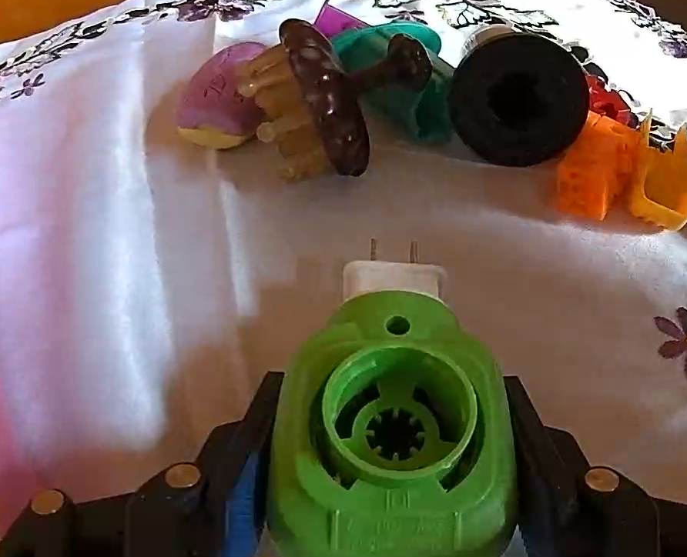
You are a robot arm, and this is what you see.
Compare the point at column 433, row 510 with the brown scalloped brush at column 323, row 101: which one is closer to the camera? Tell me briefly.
The point at column 433, row 510 is nearer.
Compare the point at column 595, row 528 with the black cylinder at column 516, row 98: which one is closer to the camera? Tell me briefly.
The point at column 595, row 528 is nearer.
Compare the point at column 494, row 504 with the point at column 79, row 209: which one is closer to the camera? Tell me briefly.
The point at column 494, row 504 is nearer.
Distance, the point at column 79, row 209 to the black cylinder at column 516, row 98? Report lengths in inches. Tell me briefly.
About 7.1 inches, straight-line.
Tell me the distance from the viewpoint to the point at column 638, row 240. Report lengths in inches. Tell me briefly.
I'd estimate 6.2 inches.
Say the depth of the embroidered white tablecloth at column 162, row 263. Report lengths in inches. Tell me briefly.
Estimated at 6.0 inches.
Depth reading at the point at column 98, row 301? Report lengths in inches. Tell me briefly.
Estimated at 5.6 inches.
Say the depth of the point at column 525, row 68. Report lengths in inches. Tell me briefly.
That's 6.3 inches.
